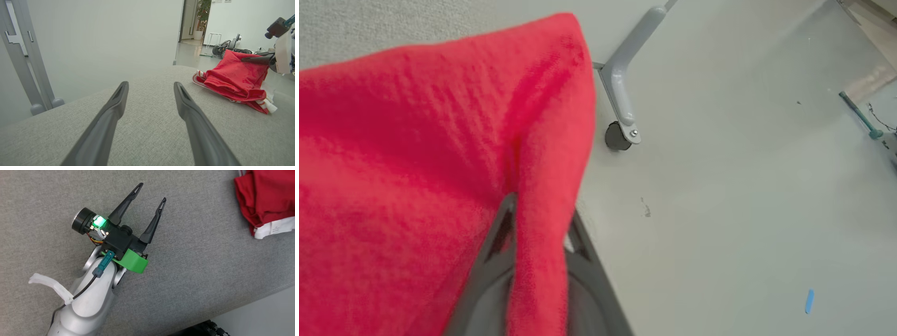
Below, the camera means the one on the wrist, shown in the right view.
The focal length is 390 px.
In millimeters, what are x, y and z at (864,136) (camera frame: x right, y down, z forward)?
(1109, -132, 1858)

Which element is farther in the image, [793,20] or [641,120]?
[793,20]

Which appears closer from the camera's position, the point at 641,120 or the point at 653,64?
the point at 641,120

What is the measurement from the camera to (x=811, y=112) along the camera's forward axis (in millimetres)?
1654

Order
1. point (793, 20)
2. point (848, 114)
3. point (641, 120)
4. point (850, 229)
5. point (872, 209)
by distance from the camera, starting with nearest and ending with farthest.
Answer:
point (641, 120) → point (850, 229) → point (872, 209) → point (848, 114) → point (793, 20)

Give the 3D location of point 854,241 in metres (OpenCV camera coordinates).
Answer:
(0.747, 0.218, 1.294)

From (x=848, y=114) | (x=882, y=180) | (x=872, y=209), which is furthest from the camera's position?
(x=848, y=114)

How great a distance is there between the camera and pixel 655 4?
81.4cm

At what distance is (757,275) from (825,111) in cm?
111.5

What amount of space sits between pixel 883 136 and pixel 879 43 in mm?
1473

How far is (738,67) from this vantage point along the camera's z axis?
4.904ft

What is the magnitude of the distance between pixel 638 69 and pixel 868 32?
8.973 ft

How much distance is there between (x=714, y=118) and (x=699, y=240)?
1.494 feet

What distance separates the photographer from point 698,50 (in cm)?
139.3

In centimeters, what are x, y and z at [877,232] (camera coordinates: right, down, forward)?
(88.9, 20.9, 142.1)

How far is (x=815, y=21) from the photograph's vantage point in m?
2.494

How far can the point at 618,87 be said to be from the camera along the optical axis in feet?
3.003

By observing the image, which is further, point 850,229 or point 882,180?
point 882,180

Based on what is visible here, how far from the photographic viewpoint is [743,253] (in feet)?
3.032

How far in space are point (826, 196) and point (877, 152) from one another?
26.69 inches

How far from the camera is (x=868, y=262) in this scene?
4.177ft

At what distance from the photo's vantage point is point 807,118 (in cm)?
160.0

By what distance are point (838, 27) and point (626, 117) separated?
2.419 metres
